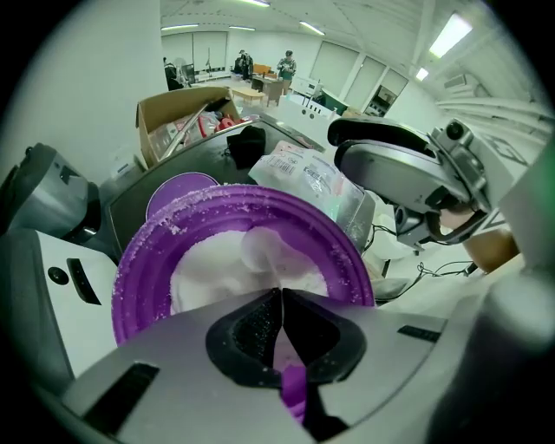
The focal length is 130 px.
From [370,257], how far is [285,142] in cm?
211.8

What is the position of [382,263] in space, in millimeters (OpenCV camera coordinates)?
(1671, 635, 1759)

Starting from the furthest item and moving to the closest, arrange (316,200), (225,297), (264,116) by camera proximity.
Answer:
(264,116) > (316,200) > (225,297)

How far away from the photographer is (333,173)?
281mm

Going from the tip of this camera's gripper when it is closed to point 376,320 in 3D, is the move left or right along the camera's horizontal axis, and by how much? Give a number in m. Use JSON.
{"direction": "right", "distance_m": 0.040}

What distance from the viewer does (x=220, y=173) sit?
0.289m

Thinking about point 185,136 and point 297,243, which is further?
point 185,136

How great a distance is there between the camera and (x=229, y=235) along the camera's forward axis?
134 mm

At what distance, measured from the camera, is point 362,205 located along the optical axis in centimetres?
34.8

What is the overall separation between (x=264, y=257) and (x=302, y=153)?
9.66 inches

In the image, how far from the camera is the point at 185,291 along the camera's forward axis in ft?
0.324

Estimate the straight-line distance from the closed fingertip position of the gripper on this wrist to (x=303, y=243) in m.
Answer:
0.039

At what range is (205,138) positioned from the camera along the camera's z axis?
1.095 feet

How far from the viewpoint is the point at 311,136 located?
238.4 cm

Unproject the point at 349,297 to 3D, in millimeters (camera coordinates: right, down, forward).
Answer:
(57, 60, 92)

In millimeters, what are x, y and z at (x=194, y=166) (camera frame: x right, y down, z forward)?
(-213, -144, 283)

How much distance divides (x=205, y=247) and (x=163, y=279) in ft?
0.157

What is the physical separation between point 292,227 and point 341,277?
6.1cm

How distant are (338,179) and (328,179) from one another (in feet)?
0.207

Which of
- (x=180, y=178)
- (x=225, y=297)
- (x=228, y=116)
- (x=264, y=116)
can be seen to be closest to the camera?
(x=225, y=297)

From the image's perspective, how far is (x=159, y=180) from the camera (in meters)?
0.248

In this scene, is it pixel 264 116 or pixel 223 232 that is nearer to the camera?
pixel 223 232

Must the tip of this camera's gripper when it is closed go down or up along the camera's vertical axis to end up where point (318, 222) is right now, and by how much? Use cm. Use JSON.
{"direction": "up", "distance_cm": 5.5}

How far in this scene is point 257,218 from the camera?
0.117 meters

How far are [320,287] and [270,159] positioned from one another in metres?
0.208

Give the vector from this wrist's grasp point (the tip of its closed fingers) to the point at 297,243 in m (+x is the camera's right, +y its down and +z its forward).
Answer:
(0.009, -0.035, 0.015)

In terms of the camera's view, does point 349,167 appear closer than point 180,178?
Yes
